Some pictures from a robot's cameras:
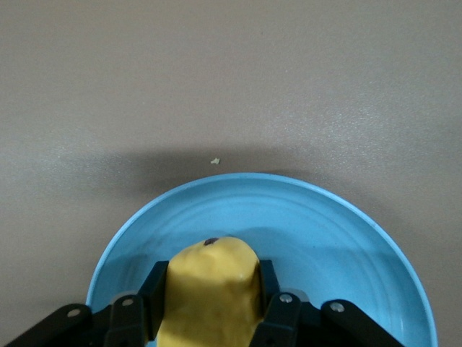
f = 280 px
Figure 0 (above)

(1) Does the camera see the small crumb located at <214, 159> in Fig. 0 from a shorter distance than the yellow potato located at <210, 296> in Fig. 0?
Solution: No
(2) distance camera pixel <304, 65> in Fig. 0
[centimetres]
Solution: 16.5 centimetres
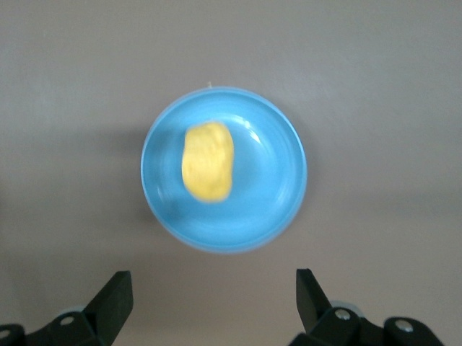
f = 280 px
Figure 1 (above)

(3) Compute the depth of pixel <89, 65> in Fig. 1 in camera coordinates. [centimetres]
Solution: 33.6 centimetres
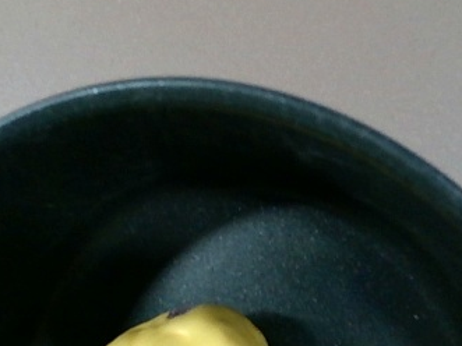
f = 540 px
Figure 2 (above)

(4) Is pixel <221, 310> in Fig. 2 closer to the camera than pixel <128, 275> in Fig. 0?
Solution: Yes
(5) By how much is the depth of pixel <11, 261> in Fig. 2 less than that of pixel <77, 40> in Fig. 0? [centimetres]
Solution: 2.7 centimetres
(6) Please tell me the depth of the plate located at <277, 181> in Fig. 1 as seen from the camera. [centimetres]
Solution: 34.2 centimetres
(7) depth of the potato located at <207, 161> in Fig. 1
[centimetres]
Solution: 30.5 centimetres
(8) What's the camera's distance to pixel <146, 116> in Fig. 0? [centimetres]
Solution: 17.9 centimetres
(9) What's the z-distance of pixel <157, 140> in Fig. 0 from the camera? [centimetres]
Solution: 17.9 centimetres
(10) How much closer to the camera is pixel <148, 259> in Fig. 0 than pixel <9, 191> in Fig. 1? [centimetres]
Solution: 20.0 centimetres
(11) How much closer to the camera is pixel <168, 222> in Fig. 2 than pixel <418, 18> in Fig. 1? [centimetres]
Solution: 12.0 centimetres
